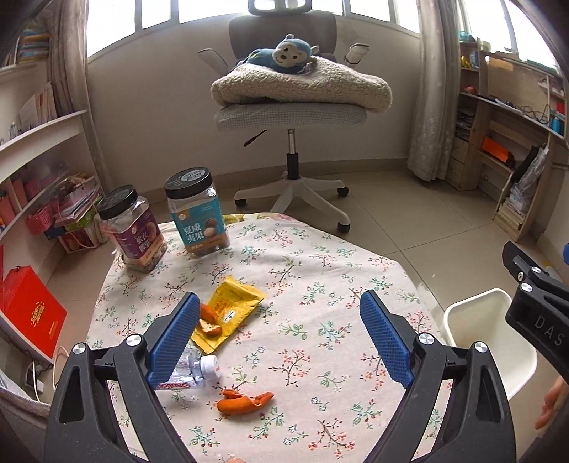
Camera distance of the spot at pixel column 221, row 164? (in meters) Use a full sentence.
The spot at pixel column 221, row 164 has a depth from the camera of 1.209 m.

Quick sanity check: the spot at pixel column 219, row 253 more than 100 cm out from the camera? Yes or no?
No

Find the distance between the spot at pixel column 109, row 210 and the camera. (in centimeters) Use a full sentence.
Along the camera's viewing axis, the spot at pixel column 109, row 210 is 30.5 cm out.

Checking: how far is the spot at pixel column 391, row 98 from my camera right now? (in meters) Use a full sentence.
The depth of the spot at pixel column 391, row 98 is 0.509 m.

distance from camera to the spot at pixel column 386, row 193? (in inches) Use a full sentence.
The distance between the lens and the spot at pixel column 386, row 193 is 44.1 in.

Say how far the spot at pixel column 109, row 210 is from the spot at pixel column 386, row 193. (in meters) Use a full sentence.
The straight-line distance between the spot at pixel column 109, row 210 and the spot at pixel column 386, row 193 is 1.234 m.

